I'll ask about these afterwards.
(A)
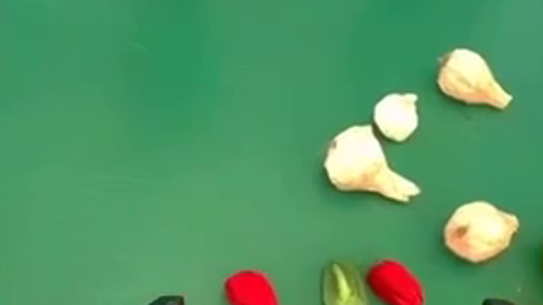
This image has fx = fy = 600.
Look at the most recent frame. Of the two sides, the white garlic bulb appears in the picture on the right.
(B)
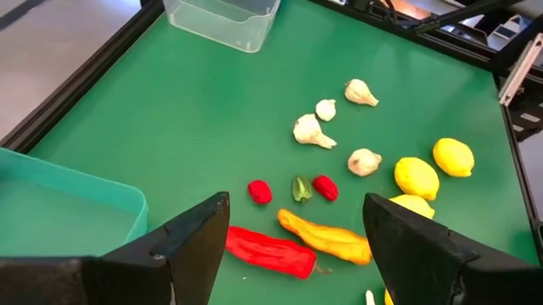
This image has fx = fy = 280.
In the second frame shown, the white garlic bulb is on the right.
